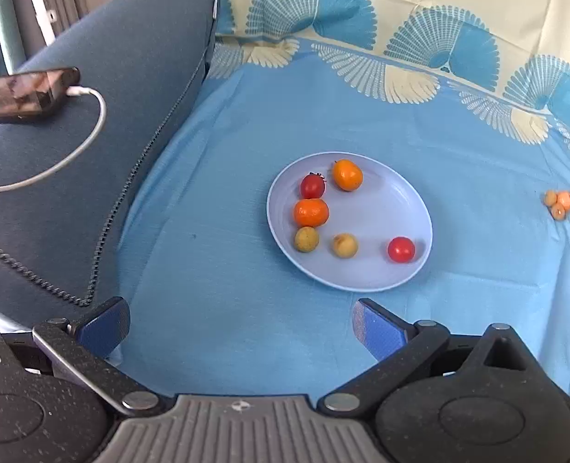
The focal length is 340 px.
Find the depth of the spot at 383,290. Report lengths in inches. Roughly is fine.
14
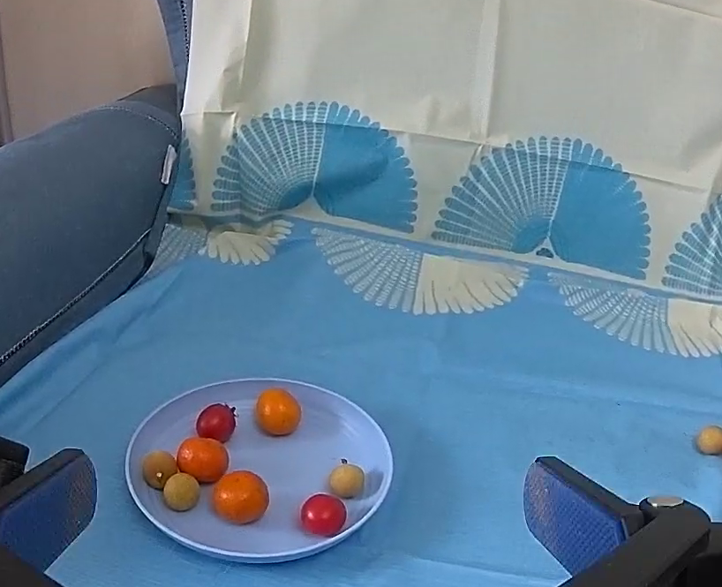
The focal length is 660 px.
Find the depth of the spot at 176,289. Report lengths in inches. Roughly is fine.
28
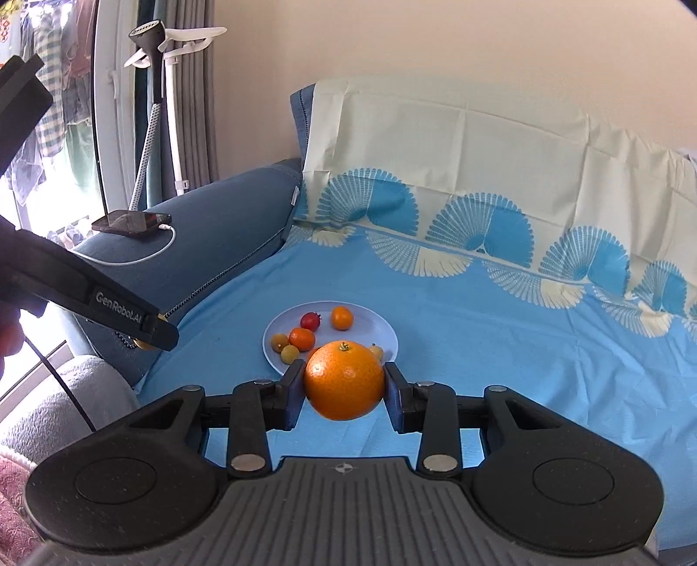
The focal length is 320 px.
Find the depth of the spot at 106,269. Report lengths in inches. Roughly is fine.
15
